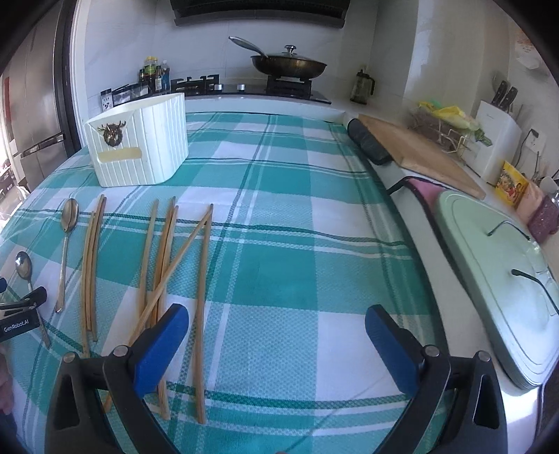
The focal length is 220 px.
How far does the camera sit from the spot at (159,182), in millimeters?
~289 mm
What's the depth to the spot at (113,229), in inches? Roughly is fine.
~9 in
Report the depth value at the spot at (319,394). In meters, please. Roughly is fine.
~0.12 m
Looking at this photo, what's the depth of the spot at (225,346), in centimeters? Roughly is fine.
~15 cm
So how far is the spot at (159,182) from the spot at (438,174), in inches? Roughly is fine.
~17 in
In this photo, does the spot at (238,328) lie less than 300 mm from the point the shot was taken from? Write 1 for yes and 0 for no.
1
